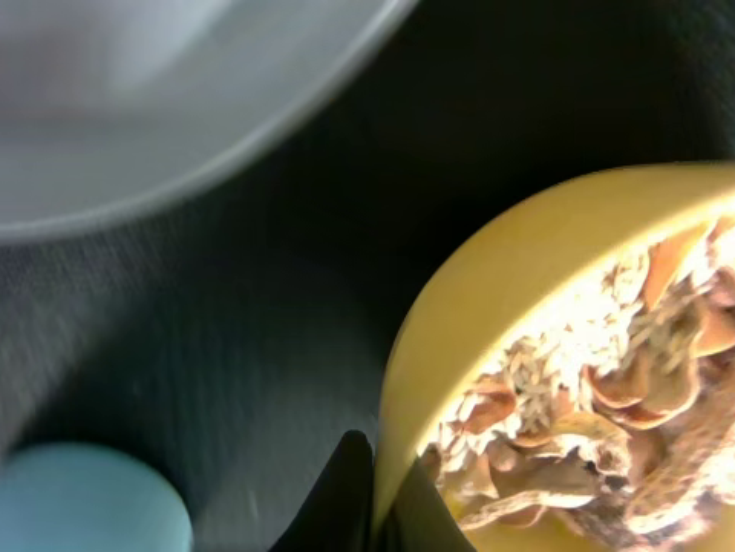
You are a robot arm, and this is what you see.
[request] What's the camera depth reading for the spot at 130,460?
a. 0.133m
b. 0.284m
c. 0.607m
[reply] a
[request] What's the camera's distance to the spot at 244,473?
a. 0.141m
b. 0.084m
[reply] a
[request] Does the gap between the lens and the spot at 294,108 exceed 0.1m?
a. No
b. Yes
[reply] a
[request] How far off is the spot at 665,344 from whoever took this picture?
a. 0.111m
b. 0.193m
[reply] a
